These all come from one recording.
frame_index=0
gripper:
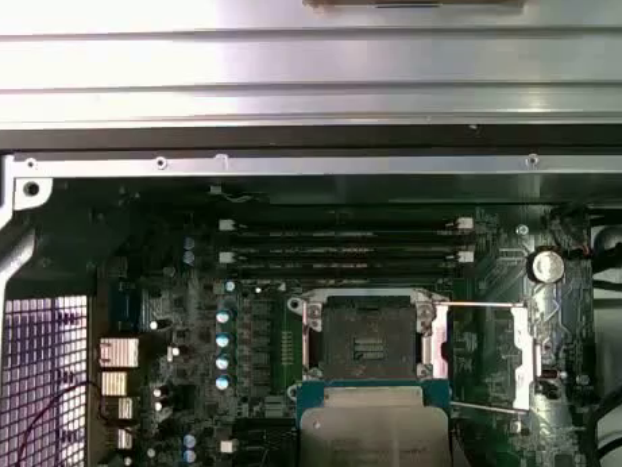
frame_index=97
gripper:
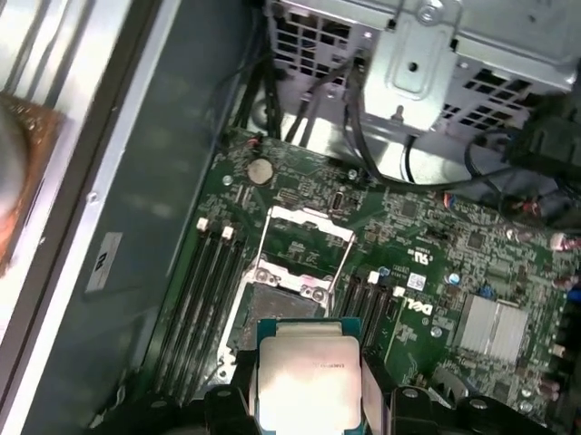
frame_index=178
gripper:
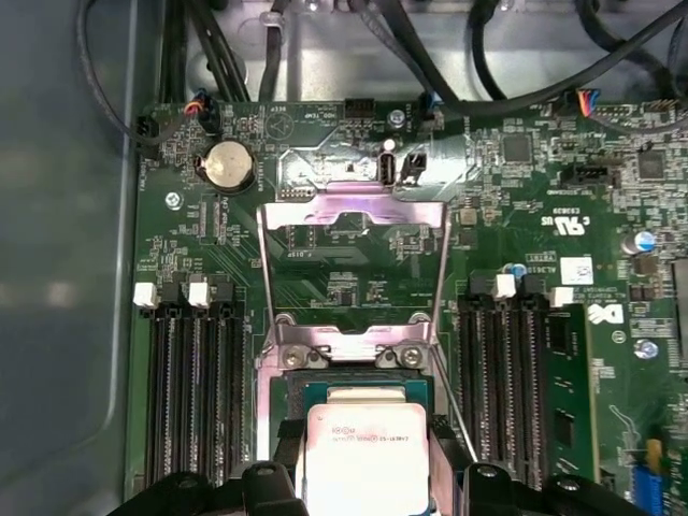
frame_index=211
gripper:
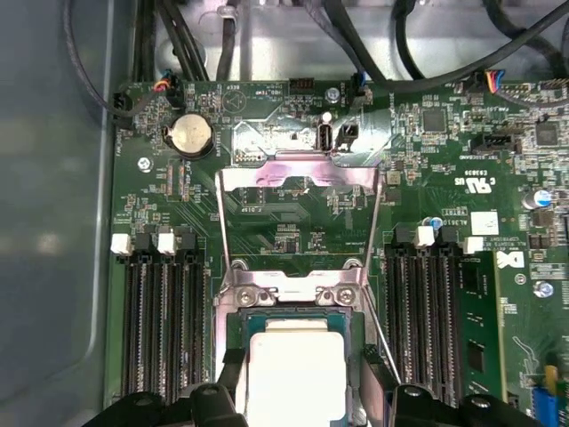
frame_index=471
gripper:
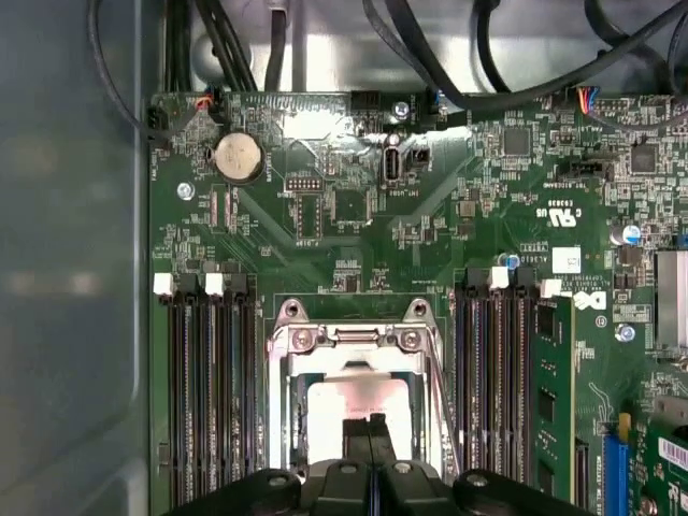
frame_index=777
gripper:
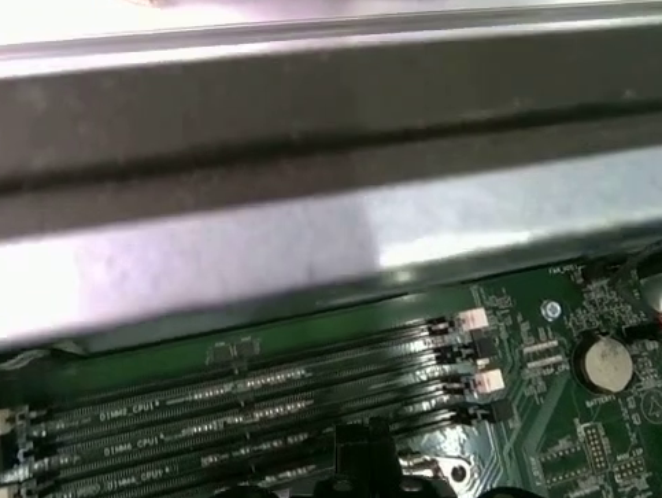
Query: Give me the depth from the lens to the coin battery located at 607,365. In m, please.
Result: It's about 0.200 meters away.
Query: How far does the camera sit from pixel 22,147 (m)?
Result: About 0.036 meters from the camera.
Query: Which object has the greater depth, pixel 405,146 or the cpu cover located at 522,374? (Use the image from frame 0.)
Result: The cpu cover located at 522,374 is deeper.
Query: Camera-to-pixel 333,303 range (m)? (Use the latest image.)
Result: I'd say 0.186 meters.
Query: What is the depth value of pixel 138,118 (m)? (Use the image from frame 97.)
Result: Approximately 0.146 meters.
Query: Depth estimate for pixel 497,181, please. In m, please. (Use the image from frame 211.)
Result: It's roughly 0.176 meters from the lens.
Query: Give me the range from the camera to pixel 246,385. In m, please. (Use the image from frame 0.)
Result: Approximately 0.341 meters.
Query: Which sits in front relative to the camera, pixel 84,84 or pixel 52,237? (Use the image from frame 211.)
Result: That would be pixel 52,237.
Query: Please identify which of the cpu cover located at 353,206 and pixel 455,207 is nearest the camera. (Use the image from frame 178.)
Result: The closer one is the cpu cover located at 353,206.
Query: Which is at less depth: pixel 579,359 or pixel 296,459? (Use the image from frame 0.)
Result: Pretty sure it's pixel 296,459.
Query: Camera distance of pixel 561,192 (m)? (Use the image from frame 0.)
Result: 0.297 meters.
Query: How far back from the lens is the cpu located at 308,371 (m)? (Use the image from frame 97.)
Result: Roughly 0.149 meters.
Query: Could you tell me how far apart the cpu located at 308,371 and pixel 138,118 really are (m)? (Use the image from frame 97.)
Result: Roughly 0.125 meters in a straight line.
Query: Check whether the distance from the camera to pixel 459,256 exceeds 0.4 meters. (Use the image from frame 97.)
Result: No
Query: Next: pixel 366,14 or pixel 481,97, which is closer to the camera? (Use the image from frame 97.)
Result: Going with pixel 366,14.
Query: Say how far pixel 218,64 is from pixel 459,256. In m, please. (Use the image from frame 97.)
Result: Around 0.232 meters, point to point.
